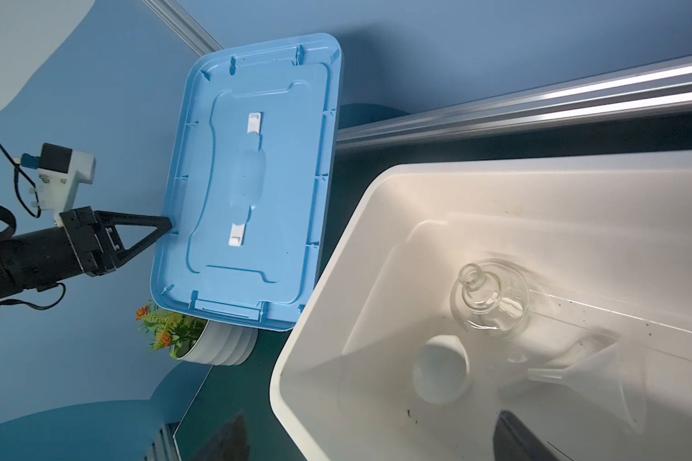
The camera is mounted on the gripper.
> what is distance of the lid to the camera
15.8 inches, roughly.
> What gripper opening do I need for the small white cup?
About 2.2 inches across.
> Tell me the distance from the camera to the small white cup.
Approximately 11.6 inches.
